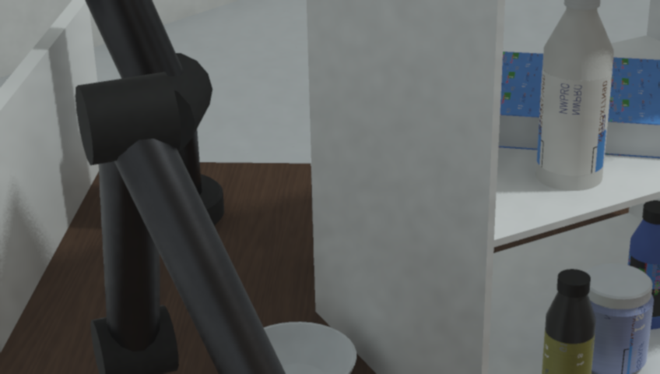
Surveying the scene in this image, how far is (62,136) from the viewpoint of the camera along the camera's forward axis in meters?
1.51

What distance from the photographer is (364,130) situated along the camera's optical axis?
1145 millimetres

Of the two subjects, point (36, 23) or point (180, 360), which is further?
point (36, 23)

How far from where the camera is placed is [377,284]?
3.924 feet

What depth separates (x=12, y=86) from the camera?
1347 mm

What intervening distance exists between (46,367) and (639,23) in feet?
10.64

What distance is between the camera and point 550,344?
1.14m

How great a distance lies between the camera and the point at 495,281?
1391 mm

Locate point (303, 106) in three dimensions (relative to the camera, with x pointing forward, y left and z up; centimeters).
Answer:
(353.8, 7.6, 23.4)

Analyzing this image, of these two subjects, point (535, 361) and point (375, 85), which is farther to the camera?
point (535, 361)

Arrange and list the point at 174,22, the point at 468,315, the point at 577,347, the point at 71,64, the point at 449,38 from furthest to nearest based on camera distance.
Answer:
the point at 174,22 → the point at 71,64 → the point at 577,347 → the point at 468,315 → the point at 449,38

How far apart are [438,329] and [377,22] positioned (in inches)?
11.10

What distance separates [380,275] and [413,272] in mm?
71

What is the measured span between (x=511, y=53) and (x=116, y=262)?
0.51 metres

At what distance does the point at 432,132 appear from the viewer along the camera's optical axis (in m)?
1.03

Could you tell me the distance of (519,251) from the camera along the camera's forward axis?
57.17 inches

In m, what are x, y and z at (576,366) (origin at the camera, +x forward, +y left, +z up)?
(1.136, -0.230, -0.167)
